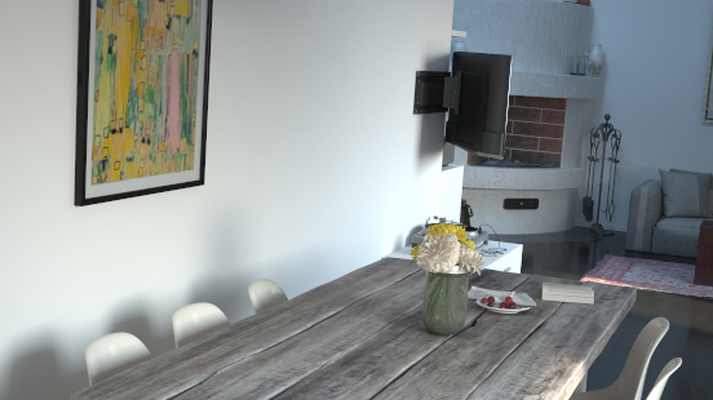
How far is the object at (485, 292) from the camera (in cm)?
444.7
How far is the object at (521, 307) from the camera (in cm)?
422.6
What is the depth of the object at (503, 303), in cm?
423.4
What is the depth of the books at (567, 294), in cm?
458.3
